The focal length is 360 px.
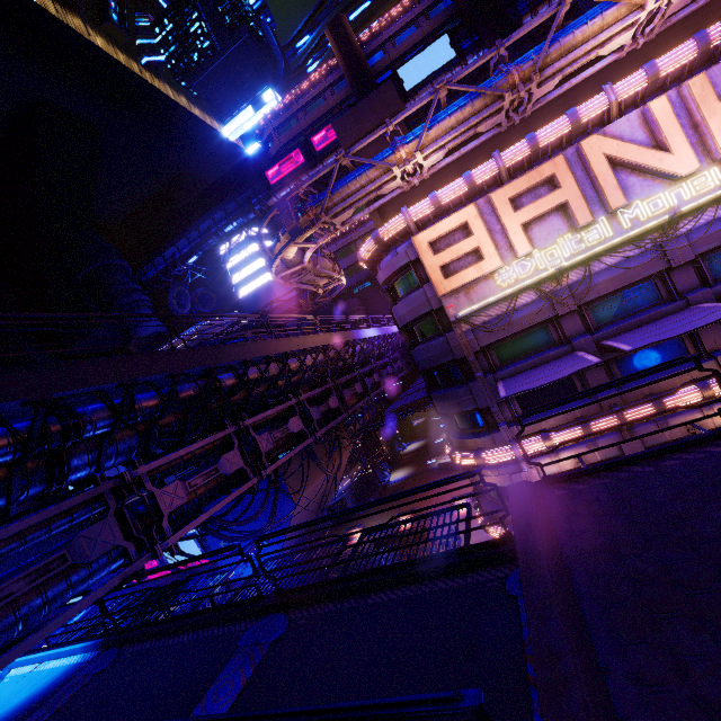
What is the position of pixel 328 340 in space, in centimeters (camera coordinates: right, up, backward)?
(-188, 116, -2112)

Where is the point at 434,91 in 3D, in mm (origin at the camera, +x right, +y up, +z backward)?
(3110, 11325, -15195)

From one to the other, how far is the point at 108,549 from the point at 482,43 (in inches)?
2180

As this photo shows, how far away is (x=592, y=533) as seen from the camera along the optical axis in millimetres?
4434

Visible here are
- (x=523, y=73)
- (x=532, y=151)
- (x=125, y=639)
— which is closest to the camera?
(x=125, y=639)

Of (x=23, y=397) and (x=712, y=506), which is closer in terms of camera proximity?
(x=712, y=506)

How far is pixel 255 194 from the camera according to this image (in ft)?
169

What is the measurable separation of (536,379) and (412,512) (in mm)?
11857

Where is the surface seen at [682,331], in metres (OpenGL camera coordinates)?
(11.79, 1.05, -13.22)

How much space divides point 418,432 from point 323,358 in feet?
185

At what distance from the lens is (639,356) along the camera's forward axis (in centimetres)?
1797

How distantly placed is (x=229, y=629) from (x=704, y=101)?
77.5 feet

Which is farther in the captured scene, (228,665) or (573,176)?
(573,176)

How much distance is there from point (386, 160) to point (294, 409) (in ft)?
41.5

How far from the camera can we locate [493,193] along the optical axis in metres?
17.0

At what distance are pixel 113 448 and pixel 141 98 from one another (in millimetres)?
75049

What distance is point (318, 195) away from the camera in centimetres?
1844

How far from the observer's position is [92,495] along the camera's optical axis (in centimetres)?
902

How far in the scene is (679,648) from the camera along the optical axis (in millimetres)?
2809

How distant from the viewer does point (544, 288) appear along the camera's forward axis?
18062 millimetres

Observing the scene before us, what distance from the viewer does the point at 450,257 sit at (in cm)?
1792

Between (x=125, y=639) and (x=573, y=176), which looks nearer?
(x=125, y=639)

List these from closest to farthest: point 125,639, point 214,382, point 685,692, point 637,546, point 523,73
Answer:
1. point 685,692
2. point 637,546
3. point 125,639
4. point 214,382
5. point 523,73
